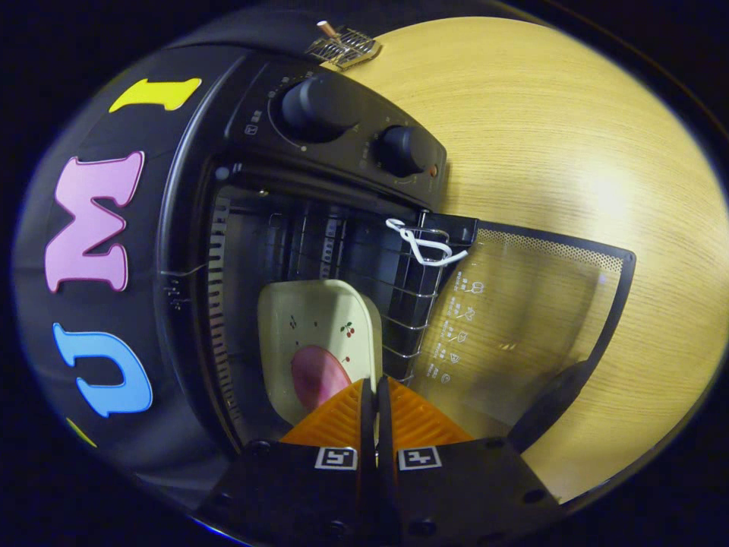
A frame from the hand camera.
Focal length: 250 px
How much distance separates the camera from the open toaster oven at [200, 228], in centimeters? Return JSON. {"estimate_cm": 7.5}
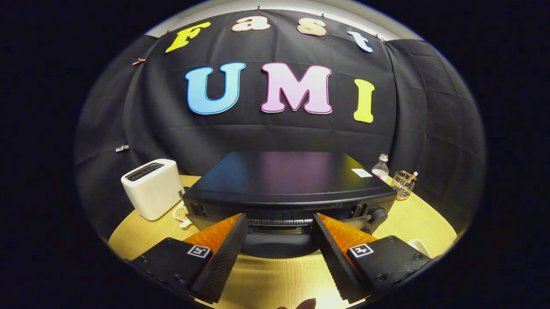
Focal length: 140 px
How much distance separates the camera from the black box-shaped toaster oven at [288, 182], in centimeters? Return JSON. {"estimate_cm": 22.5}
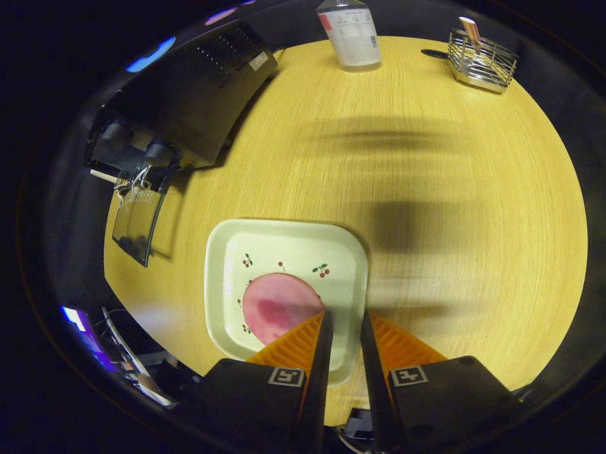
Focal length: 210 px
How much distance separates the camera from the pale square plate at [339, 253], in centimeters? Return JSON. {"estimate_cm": 14.8}
